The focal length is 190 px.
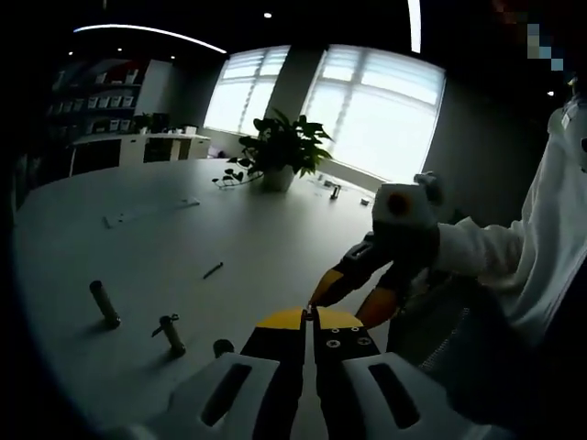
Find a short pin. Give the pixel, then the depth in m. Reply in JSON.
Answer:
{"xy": [222, 346], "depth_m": 0.135}

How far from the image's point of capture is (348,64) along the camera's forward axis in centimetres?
199.4

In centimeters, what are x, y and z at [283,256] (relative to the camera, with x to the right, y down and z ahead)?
(-4.8, 7.1, 41.8)

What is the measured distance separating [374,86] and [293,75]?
1.246 meters

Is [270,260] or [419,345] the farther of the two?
[270,260]

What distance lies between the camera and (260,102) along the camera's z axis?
2.786m

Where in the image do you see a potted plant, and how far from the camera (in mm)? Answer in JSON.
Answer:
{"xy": [280, 151], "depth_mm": 754}

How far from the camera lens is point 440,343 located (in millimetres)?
194

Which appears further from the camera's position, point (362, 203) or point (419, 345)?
point (362, 203)

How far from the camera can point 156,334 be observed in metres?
0.120

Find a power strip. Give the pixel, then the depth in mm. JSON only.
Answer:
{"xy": [149, 210], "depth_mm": 390}

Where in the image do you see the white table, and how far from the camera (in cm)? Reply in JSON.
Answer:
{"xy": [276, 238], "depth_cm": 47.6}

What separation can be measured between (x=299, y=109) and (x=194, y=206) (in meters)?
2.506

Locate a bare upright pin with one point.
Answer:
(104, 303)

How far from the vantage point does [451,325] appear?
7.82 inches

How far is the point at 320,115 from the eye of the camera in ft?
7.790

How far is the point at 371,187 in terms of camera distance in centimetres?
227.7

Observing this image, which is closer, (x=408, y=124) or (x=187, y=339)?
(x=187, y=339)

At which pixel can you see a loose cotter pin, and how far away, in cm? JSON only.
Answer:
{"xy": [213, 269], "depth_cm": 30.4}

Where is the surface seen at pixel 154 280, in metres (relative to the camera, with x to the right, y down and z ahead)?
(-0.240, 0.090, 0.229)

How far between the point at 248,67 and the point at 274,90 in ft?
3.709

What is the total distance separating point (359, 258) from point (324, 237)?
367 mm

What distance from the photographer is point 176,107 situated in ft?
12.016
